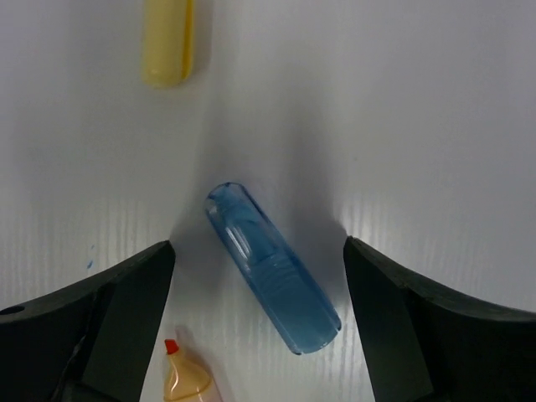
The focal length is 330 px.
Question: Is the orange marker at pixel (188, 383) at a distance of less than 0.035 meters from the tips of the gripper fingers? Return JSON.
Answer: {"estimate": false}

